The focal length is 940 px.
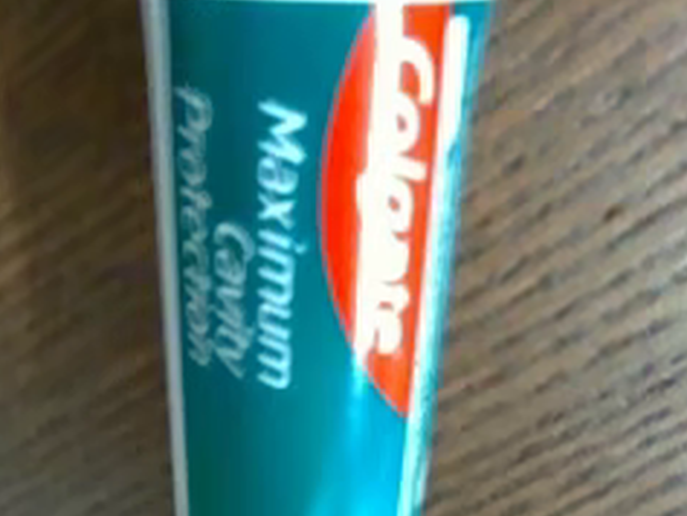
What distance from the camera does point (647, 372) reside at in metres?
0.087

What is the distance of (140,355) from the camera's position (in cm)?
8.5

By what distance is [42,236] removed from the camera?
0.268 feet

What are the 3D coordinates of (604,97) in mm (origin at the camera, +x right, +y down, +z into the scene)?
(21, -13, 81)

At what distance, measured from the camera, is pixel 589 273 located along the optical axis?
0.277 ft

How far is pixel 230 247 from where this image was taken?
64 millimetres

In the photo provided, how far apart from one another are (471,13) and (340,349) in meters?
0.024

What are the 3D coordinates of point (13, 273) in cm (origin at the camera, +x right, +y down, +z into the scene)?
(-3.0, 0.1, 8.3)

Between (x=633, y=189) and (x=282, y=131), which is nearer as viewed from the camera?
(x=282, y=131)

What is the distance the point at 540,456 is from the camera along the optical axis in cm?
8.9

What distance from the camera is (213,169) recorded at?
0.063m

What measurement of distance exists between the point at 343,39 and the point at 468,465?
4.6cm

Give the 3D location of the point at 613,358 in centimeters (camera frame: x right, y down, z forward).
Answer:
(2.4, 0.9, 8.7)

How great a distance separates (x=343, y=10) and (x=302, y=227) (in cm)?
1.4

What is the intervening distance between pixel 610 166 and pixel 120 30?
42 millimetres

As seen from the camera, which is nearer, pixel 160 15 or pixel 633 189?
pixel 160 15

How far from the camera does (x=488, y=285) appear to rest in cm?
8.4

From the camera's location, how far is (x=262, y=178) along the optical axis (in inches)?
2.43

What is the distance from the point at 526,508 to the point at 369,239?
40mm

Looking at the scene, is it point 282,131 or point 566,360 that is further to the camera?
point 566,360
